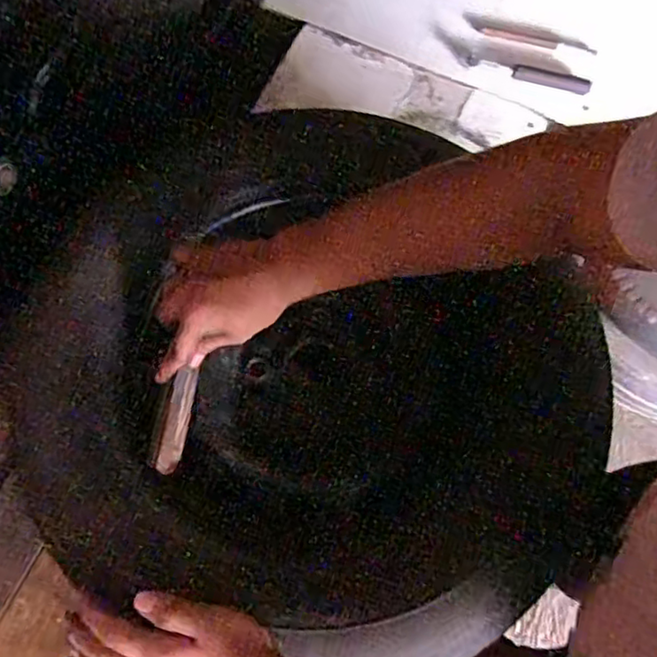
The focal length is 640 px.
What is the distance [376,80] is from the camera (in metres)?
0.855

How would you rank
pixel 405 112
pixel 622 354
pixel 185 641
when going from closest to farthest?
pixel 185 641 → pixel 405 112 → pixel 622 354

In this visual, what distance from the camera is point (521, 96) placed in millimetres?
853

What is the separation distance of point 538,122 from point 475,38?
0.491ft

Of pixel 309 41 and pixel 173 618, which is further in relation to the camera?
pixel 309 41

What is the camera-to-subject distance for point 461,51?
868 mm

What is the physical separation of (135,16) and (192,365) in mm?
394

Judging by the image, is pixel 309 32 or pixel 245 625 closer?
pixel 245 625

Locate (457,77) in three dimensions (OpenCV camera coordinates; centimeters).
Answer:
(17.5, -34.1, 86.3)

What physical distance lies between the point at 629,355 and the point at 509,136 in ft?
1.917

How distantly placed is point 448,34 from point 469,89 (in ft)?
0.278

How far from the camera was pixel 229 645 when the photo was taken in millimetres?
440

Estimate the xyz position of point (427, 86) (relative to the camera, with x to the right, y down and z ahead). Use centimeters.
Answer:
(13.3, -32.6, 85.6)

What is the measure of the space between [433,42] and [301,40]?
0.588 ft

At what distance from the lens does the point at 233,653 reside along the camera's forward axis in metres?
0.434

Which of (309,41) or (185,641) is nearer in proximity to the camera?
(185,641)

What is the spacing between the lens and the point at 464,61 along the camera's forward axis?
865 millimetres

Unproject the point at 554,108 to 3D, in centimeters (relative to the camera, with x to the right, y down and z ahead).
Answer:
(30.4, -29.6, 85.6)

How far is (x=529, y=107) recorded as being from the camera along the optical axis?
84.9 cm

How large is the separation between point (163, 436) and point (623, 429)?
3.687 feet

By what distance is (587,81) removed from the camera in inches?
33.76

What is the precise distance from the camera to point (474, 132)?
83.2 cm

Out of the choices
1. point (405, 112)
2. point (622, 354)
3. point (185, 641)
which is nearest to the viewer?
point (185, 641)
